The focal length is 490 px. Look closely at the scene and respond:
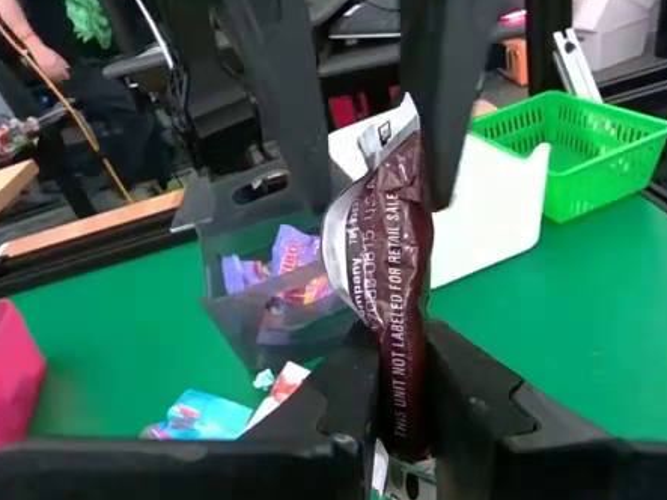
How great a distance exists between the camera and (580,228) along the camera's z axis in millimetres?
397

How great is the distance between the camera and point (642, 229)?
37.5 centimetres

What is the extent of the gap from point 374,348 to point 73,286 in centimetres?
54.6

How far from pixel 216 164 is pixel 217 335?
201 millimetres

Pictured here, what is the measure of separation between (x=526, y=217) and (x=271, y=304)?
203 mm

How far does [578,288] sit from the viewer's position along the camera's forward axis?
0.343 metres

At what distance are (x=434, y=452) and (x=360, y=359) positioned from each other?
2.0 centimetres

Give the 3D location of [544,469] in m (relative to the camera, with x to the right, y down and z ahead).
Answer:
(0.020, 0.021, 0.045)

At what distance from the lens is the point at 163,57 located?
2.876 ft

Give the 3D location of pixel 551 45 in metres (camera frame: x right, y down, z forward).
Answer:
(0.218, -0.203, 0.487)

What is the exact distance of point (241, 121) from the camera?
1.622ft

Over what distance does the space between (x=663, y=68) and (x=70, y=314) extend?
717mm

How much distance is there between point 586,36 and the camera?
2683mm

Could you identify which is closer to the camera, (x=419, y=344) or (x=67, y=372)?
(x=419, y=344)

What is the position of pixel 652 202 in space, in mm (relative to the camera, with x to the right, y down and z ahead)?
(265, -39, 402)

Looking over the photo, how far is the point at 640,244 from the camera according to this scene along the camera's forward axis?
1.187 feet

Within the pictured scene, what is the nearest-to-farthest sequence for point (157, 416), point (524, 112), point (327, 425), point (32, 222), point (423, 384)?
1. point (327, 425)
2. point (423, 384)
3. point (157, 416)
4. point (524, 112)
5. point (32, 222)

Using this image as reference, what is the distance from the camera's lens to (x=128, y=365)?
40.3 cm

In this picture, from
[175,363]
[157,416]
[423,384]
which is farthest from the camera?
[175,363]

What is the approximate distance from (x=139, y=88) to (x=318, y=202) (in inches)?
40.79

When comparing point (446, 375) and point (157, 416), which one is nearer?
point (446, 375)

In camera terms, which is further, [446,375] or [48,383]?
[48,383]

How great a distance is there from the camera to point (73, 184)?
6.444ft
